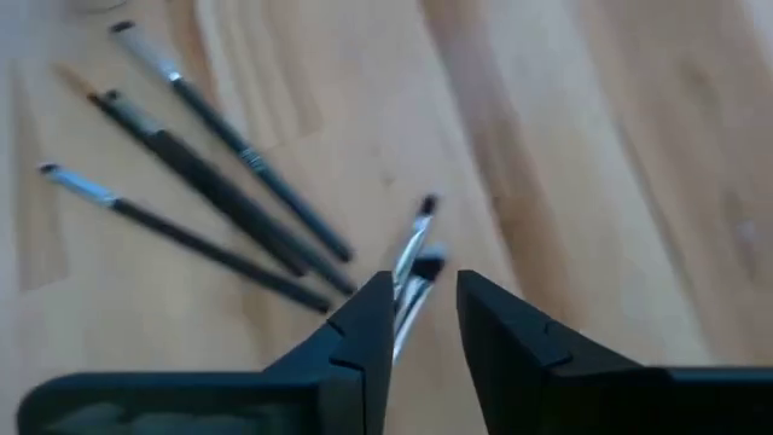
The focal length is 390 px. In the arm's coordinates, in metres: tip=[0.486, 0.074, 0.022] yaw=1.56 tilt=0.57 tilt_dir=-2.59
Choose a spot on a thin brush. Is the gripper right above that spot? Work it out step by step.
Thin brush: pixel (412, 242)
Going straight down, the gripper lands at: (447, 281)
Gap right in the picture ≈ -0.011 m
Gap up in the picture ≈ 0.013 m
Picture right, in the arm's axes = (cos(yaw), sin(yaw)) = (cos(1.56), sin(1.56)) = (0.011, 1.000)
Picture up, in the arm's axes = (-sin(yaw), cos(yaw)) = (-1.000, 0.011)
Move = gap right × picture right + gap up × picture up = -0.011 × (0.011, 1.000) + 0.013 × (-1.000, 0.011) = (-0.013, -0.011) m
New position = tip + move = (0.486, 0.074) + (-0.013, -0.011) = (0.473, 0.063) m
Length of the move = √((-0.013)² + (-0.011)²) = 0.017 m
Lined up (within 0.02 m)? 0.017 < 0.02, so yes
